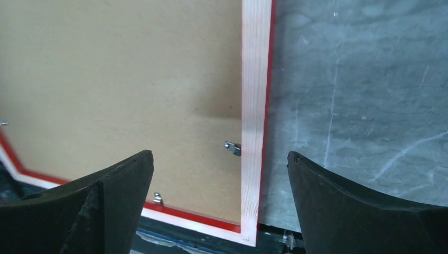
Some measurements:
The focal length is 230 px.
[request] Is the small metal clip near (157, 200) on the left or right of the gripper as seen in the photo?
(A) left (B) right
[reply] (A)
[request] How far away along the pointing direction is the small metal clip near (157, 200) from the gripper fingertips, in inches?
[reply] 0.6 inches.
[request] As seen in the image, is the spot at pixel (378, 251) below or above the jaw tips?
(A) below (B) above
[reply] (A)
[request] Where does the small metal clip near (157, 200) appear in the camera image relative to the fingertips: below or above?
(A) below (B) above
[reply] (A)
